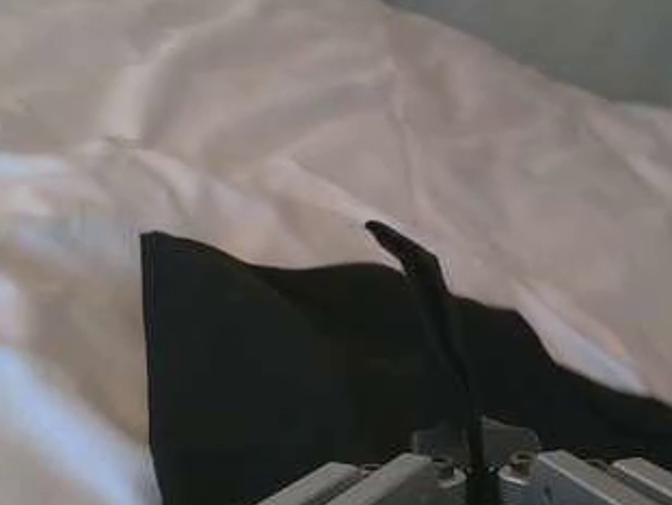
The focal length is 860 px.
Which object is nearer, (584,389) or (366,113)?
(584,389)

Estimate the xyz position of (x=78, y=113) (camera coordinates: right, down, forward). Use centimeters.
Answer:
(-14.6, -8.0, 50.4)

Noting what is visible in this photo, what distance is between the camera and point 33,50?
0.562 meters

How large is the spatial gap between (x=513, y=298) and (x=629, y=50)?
3.396m

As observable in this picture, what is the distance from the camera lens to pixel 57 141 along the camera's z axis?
44.5 cm

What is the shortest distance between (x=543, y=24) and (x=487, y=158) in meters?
2.953

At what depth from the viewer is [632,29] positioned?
3.506m

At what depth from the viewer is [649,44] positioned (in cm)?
353.3

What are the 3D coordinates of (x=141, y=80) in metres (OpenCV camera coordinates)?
(-0.127, -0.114, 0.579)

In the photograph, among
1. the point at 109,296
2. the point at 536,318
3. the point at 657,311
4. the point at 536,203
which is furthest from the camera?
the point at 536,203

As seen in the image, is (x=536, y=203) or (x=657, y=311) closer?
(x=657, y=311)

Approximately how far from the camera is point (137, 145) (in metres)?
0.469

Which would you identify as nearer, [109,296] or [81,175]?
[109,296]

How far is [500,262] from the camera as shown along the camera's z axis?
21.29 inches

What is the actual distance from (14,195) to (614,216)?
0.555 m

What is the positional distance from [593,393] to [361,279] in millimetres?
133

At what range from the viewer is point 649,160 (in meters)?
1.095

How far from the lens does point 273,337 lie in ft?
1.052

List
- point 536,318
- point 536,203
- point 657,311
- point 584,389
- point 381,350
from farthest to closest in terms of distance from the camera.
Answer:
point 536,203
point 657,311
point 536,318
point 584,389
point 381,350

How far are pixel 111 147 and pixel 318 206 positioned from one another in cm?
11.5

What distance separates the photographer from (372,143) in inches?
25.27

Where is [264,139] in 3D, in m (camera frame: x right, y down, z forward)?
(-0.046, -0.075, 0.572)

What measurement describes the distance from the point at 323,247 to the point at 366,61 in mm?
500
